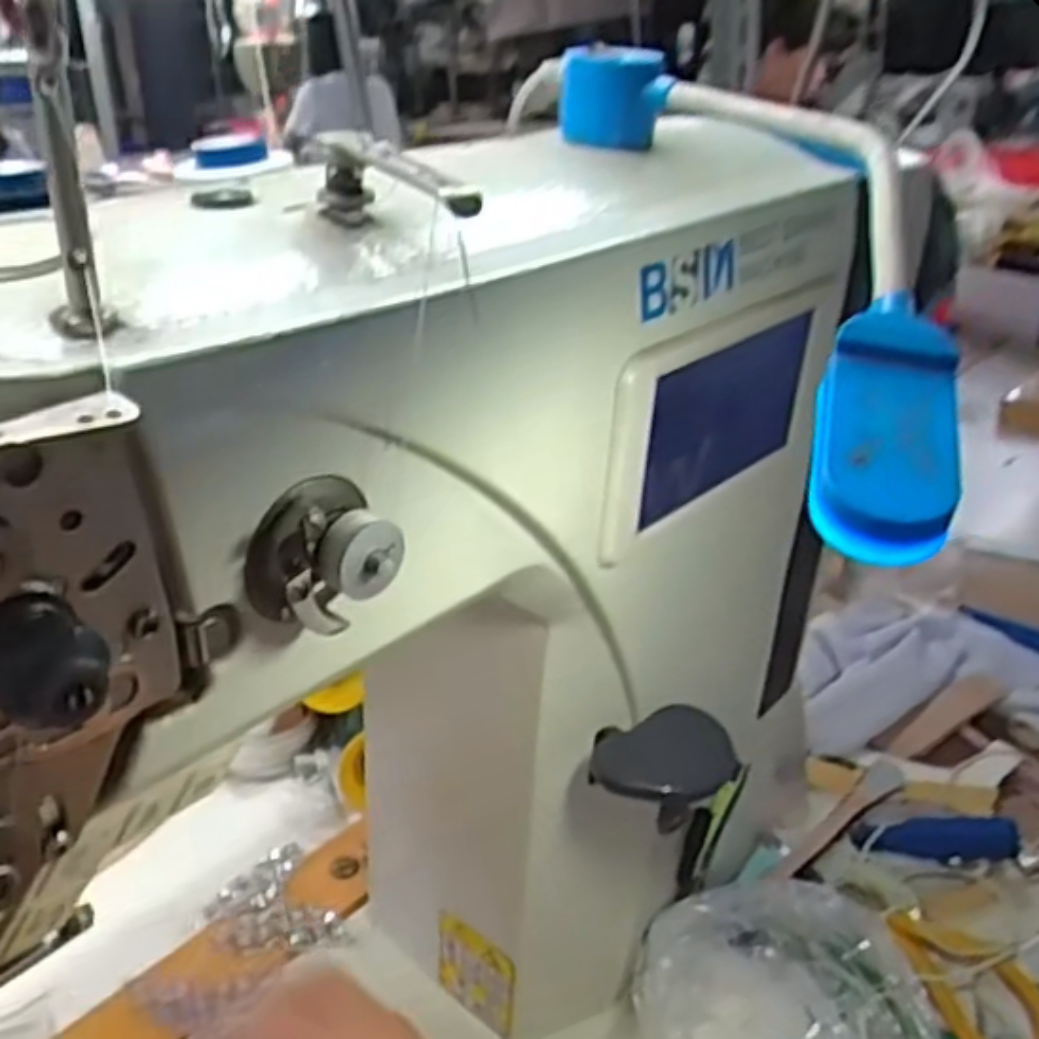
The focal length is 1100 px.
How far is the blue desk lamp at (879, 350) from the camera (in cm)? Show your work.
Edge pixels: (600, 48), (929, 559)
Real span: about 17.1 cm
Span in the image = sqrt((929 - 600)^2 + (559 - 48)^2) = 608 px
Distance = focal length * real span / span in the image = 1100 * 17.1 / 608 = 30.9 cm
